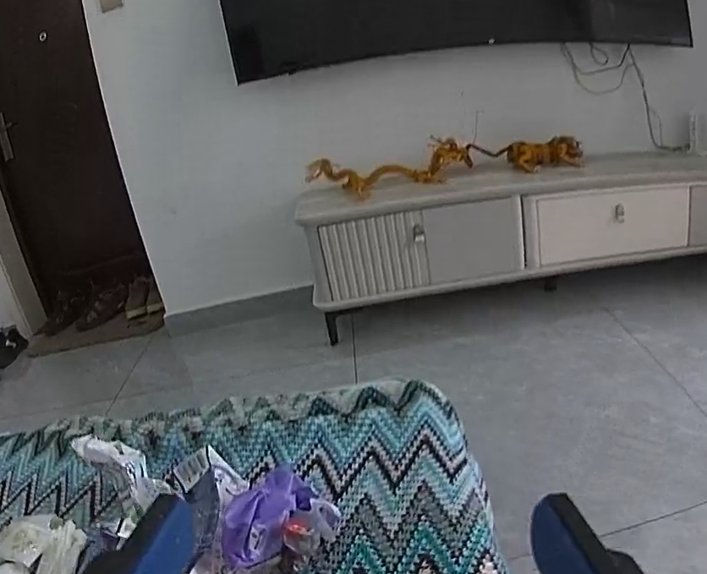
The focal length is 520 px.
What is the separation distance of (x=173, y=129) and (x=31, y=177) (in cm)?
120.7

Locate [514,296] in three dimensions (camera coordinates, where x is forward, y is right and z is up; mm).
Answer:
(1652, 527, -23)

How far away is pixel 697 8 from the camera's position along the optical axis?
4.656 feet

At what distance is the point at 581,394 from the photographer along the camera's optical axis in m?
1.13

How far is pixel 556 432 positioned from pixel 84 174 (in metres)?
2.27

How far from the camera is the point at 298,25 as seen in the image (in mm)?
1417

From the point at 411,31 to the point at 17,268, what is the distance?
2.18 metres

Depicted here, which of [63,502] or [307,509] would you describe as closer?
[307,509]

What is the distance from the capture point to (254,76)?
146.9 centimetres

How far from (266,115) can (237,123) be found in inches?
3.90

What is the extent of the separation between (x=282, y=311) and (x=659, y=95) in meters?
1.59

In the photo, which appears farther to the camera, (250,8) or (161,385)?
(161,385)

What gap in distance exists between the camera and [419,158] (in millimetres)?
1627

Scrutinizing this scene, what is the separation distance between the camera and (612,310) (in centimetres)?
145.0

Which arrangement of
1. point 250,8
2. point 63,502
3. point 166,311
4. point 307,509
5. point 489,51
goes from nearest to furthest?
point 307,509
point 63,502
point 250,8
point 489,51
point 166,311

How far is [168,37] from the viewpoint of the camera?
147.5 cm

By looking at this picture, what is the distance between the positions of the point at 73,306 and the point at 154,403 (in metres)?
1.18

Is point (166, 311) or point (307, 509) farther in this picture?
point (166, 311)

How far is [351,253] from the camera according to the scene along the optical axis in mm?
1459

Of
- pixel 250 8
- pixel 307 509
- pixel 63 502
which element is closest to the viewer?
pixel 307 509

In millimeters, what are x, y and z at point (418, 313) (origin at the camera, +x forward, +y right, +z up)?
(1656, 207, -83)

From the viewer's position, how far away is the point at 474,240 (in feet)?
4.79

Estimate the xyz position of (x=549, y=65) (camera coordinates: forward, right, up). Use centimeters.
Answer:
(153.4, 63.6, 75.6)
